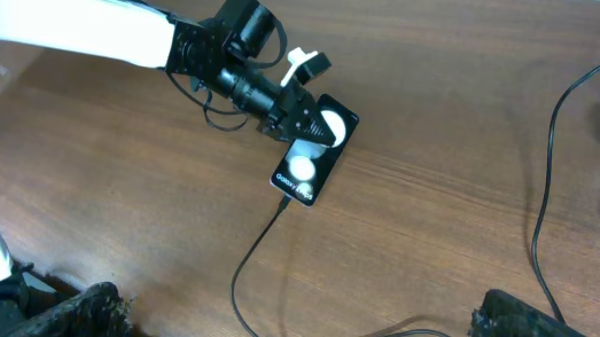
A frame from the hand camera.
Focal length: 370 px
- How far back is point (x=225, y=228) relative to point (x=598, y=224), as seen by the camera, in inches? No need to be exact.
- 5 inches
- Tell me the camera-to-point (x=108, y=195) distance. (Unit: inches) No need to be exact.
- 25 inches
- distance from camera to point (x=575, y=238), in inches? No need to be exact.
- 17 inches
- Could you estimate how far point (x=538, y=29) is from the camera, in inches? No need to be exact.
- 24 inches
